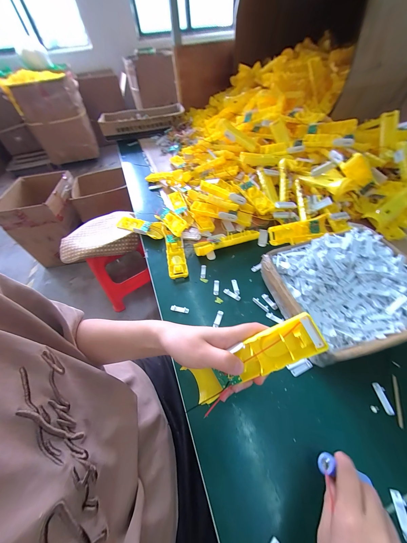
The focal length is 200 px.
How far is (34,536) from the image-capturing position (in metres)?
0.140

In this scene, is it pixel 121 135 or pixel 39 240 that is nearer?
pixel 121 135

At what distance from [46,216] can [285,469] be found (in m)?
1.622

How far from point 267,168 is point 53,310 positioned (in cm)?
63.1

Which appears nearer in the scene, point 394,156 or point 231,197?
point 231,197

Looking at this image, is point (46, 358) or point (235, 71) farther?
point (235, 71)

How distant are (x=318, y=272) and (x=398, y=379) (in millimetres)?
197

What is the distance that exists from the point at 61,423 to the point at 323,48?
147.7cm

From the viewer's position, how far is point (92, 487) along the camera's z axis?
0.200 metres

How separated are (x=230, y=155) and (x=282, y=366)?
2.210 feet

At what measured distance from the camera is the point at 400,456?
256 mm

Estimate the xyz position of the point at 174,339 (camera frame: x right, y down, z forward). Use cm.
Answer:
(-3.5, 8.2, 23.7)

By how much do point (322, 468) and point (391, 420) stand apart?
141mm

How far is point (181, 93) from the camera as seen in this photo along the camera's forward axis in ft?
3.739

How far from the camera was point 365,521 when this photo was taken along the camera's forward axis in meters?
0.169

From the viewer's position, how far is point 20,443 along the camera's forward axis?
169 millimetres

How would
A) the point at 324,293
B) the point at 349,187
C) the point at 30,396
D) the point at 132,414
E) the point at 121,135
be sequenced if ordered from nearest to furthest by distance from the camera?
1. the point at 30,396
2. the point at 132,414
3. the point at 324,293
4. the point at 349,187
5. the point at 121,135

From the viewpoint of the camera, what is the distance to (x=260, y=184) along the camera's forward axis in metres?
0.576

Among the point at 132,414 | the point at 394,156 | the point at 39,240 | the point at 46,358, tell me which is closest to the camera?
the point at 46,358

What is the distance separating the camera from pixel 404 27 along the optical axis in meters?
0.682

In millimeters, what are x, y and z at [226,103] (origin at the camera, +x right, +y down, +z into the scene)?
(103, -770, 910)

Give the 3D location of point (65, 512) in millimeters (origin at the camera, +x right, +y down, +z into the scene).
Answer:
(-114, 200, 165)

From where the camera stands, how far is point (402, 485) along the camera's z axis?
0.789 ft
